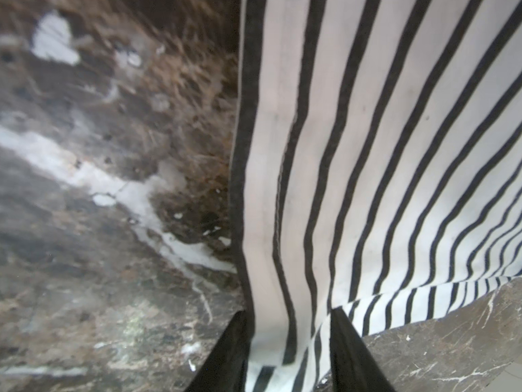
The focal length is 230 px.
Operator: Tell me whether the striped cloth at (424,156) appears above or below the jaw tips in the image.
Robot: above
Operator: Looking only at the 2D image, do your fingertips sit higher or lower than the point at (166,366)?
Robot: higher
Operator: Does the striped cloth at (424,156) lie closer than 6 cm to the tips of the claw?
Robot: no
